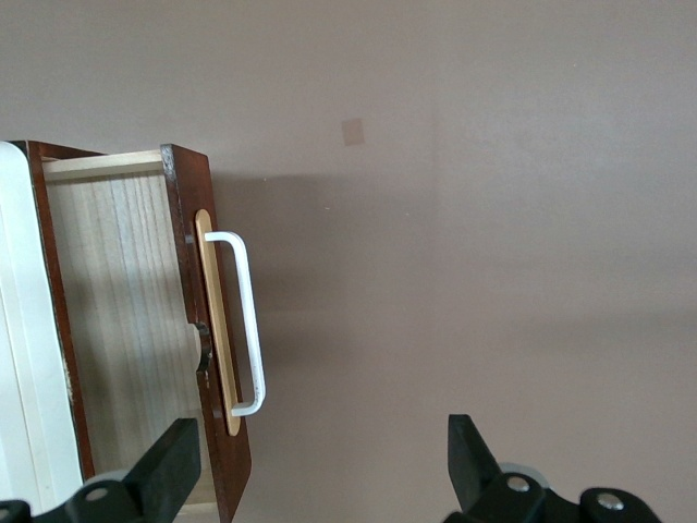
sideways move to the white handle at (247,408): Left: 7.9 centimeters
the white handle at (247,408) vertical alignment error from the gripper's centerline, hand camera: Down: 10.7 centimeters
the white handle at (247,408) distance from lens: 37.5 centimeters
